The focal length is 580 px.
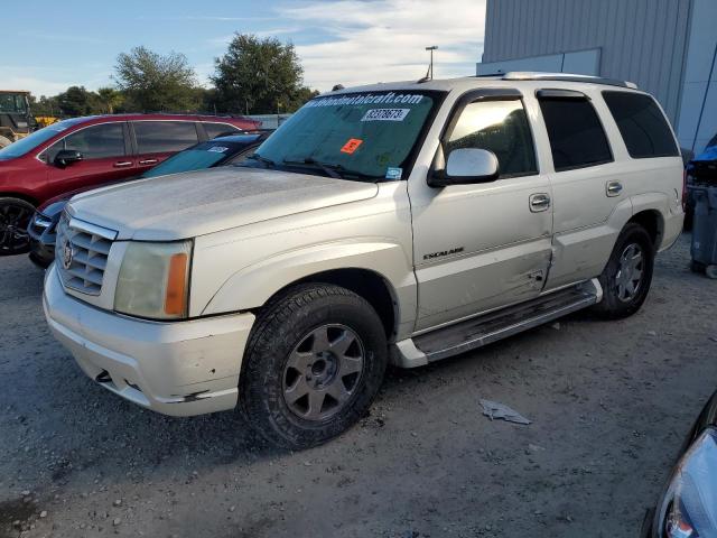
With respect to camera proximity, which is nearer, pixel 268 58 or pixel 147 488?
pixel 147 488

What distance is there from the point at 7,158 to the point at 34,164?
378 mm

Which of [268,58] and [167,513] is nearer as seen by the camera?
[167,513]

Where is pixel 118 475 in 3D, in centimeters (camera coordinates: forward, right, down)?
(287, -120, 103)

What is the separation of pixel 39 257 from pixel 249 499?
4.18 meters

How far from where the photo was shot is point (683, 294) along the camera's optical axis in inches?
224

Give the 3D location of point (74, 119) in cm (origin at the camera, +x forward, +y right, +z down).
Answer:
(795, -392, -207)

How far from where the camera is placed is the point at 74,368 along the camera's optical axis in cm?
401

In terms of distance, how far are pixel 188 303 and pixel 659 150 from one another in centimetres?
416

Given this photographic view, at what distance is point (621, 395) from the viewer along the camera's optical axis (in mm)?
3611

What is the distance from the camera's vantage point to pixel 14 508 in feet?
8.62

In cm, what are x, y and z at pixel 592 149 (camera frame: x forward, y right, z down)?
(421, 171, -87)

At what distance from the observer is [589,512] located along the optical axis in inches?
100

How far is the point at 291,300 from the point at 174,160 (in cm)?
426

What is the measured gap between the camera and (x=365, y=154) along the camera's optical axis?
11.1 feet

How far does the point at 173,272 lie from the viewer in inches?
97.4

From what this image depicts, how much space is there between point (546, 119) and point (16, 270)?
6.06 m

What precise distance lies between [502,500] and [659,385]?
174 centimetres

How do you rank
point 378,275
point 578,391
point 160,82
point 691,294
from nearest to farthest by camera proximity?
point 378,275 < point 578,391 < point 691,294 < point 160,82

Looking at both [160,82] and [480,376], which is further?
[160,82]

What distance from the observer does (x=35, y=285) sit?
240 inches

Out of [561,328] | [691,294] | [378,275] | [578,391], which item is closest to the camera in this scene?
[378,275]

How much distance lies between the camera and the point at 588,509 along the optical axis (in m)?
2.57
